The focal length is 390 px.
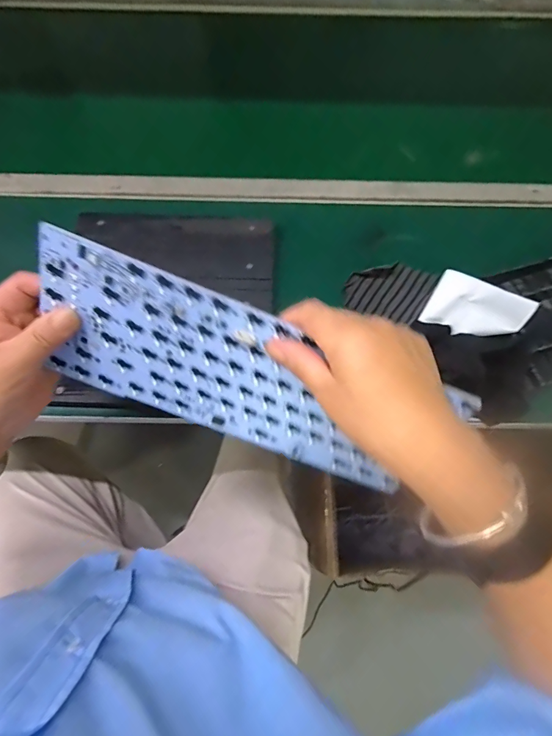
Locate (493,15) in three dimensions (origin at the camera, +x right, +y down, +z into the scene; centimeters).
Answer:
(41.6, -67.6, 75.6)

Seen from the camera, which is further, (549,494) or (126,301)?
(549,494)

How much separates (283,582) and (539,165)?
1015 mm

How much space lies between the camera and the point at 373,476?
0.339m

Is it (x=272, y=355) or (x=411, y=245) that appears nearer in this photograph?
(x=272, y=355)

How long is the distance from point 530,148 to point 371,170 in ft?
1.769

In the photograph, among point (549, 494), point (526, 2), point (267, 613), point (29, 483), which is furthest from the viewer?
point (526, 2)

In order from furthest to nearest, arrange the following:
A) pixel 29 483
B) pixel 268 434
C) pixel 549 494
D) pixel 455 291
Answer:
1. pixel 549 494
2. pixel 29 483
3. pixel 455 291
4. pixel 268 434

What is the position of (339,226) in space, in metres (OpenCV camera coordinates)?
(0.081, -0.182, 0.507)

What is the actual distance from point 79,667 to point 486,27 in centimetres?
113.0

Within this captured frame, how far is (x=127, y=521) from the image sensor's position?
0.710m

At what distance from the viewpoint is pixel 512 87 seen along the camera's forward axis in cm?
83.0

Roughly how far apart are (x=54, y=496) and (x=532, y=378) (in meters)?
0.671

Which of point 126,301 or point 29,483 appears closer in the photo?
point 126,301

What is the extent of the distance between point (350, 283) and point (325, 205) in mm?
123

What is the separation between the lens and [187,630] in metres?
0.307

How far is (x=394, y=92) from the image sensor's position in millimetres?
834

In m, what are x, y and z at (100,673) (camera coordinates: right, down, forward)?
(-0.106, 0.184, 0.237)

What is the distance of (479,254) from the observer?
1.646ft

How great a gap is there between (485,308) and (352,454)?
222 mm

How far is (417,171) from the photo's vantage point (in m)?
0.611

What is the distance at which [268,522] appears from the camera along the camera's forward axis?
1.834 ft

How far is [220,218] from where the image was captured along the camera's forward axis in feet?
1.668
